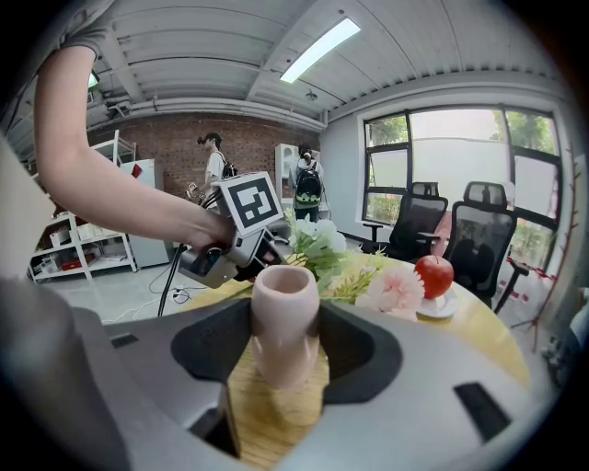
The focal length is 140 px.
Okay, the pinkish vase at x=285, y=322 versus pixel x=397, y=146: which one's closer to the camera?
pinkish vase at x=285, y=322
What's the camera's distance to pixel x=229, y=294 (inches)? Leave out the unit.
9.9
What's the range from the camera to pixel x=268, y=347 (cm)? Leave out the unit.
8.4
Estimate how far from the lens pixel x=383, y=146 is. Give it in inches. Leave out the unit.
84.2
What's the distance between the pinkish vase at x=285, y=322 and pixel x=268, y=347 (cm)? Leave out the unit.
3.0
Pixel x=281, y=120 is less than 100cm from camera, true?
no
